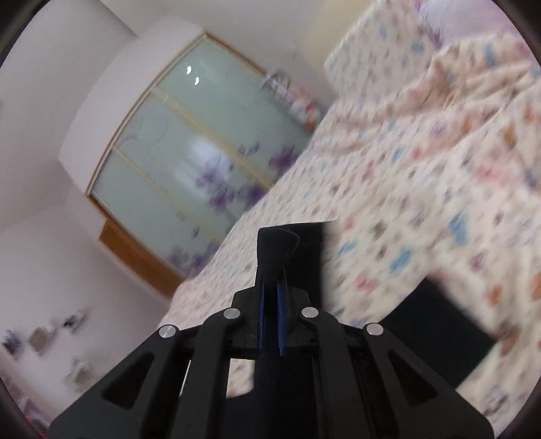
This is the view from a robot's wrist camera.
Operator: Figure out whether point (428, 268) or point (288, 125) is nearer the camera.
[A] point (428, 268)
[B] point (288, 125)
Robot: [A] point (428, 268)
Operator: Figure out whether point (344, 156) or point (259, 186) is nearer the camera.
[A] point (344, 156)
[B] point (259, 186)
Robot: [A] point (344, 156)
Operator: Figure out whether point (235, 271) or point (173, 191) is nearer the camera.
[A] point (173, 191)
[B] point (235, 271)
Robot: [B] point (235, 271)
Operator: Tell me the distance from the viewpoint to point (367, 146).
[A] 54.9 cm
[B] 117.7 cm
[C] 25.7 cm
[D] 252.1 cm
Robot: [A] 54.9 cm
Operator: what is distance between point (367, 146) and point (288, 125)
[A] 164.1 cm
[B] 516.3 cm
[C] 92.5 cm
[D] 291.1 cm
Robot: [A] 164.1 cm
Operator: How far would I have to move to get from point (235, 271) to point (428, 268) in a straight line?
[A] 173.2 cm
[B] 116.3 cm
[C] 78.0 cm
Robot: [C] 78.0 cm
